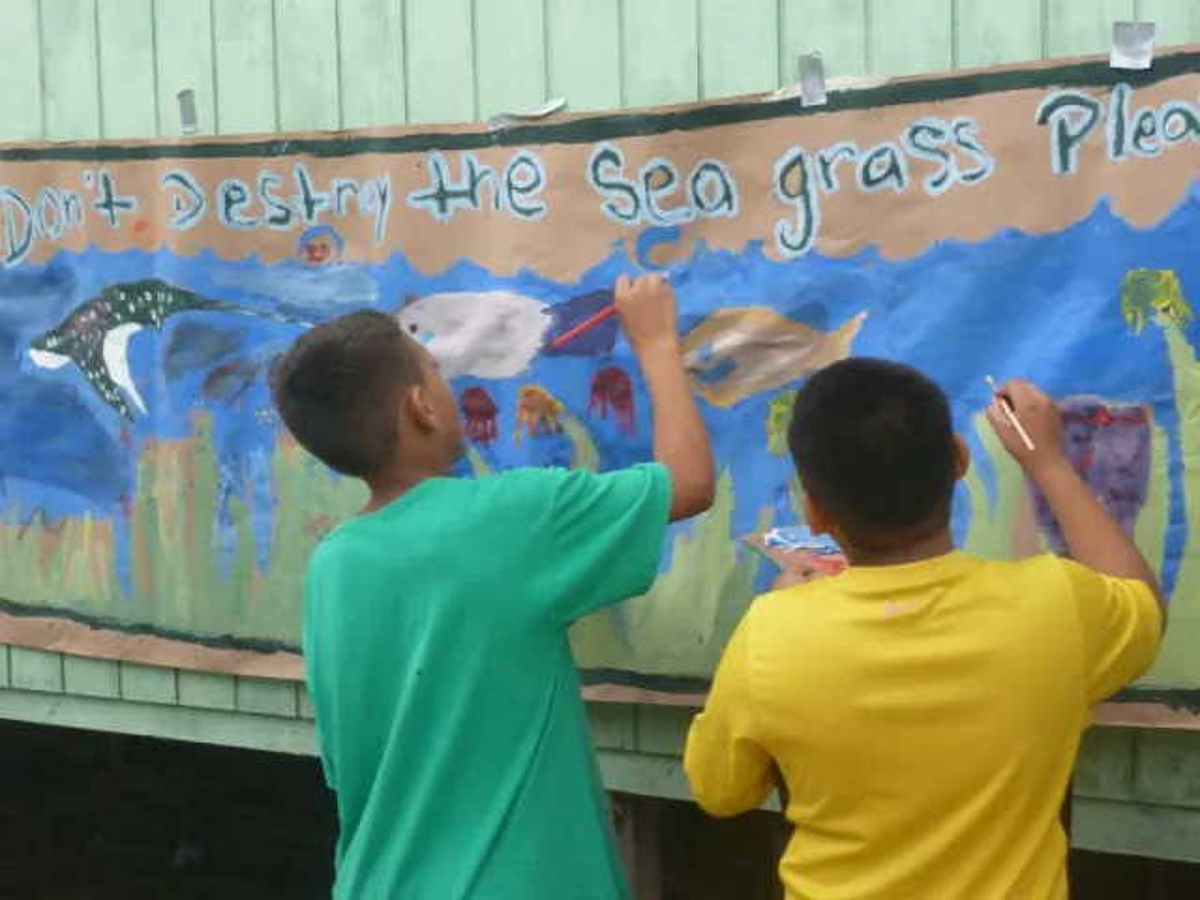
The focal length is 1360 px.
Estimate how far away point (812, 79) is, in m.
2.043
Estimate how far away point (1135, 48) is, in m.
1.822
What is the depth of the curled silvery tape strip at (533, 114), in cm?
227.9
